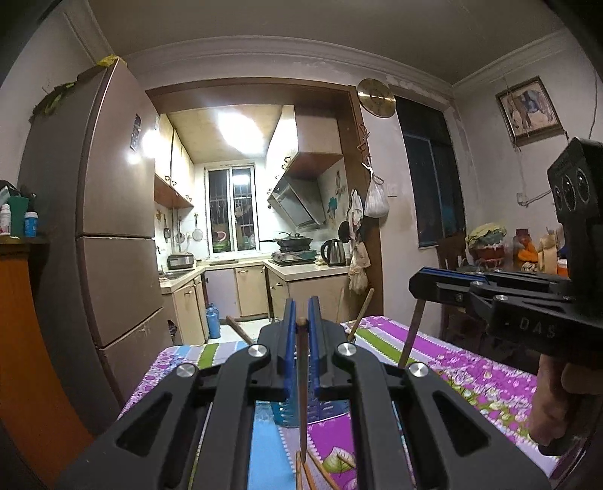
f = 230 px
- Which sits further from the lens, the point at 225,274 or the point at 337,445?
- Probably the point at 225,274.
- Depth to the point at 144,361, please. (in feet)
- The depth is 2.2 feet.
- Find the distance between the point at 273,98 and the camera. (in feet)
- Around 4.6 feet.
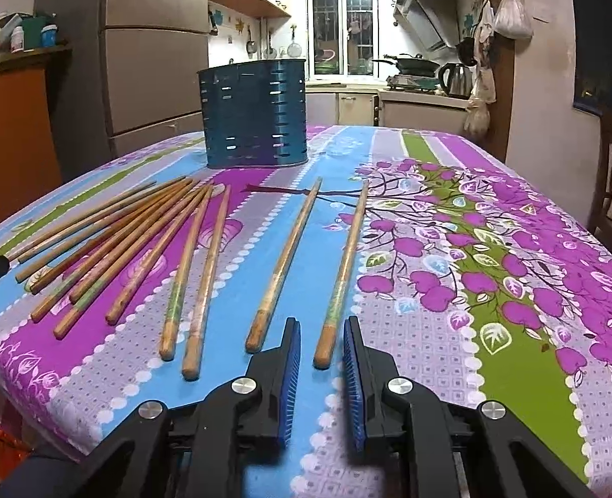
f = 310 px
- Which sits further from the lens, the point at 340,17 or the point at 275,101?
- Probably the point at 340,17.
- Depth to the point at 261,462, please. (in feet)
- The depth is 0.3 feet.
- Find the distance between the point at 268,270 and the camera. (in feet)
- Around 0.6 feet.
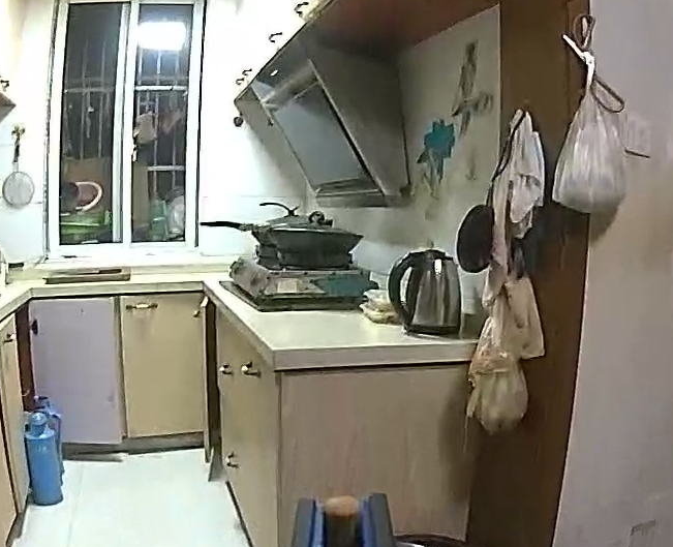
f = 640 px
- Which sits further from the lens, the point at 28,460 or the point at 112,455?
- Probably the point at 112,455.
- Depth to the point at 396,291, please. (in feet)
- The depth is 5.1 feet.
- Find the distance between the point at 317,27 and the camera. (in feet)
- Around 5.9 feet.
